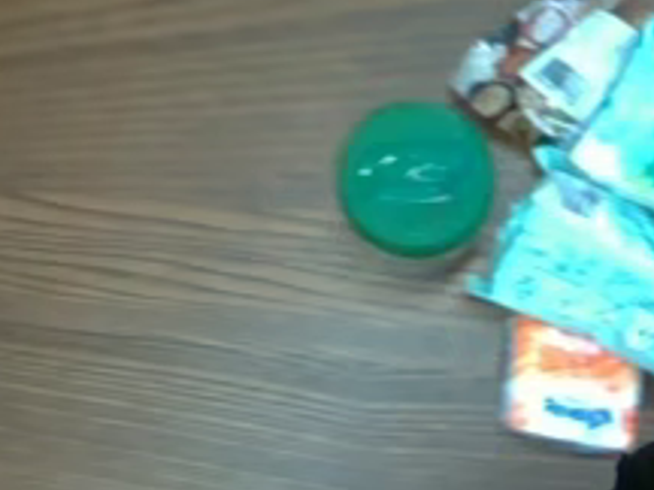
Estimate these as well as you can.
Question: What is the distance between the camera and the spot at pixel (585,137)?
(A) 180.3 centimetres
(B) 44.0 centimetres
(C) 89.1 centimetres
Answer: B

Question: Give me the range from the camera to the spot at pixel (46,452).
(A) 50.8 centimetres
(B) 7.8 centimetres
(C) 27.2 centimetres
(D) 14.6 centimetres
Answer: A

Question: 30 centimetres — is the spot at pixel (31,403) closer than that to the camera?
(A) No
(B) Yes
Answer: A

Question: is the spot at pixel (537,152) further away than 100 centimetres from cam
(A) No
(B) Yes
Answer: A

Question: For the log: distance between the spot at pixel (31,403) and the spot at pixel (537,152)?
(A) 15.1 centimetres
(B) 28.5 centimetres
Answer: B

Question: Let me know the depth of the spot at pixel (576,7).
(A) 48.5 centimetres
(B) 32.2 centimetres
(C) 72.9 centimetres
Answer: A

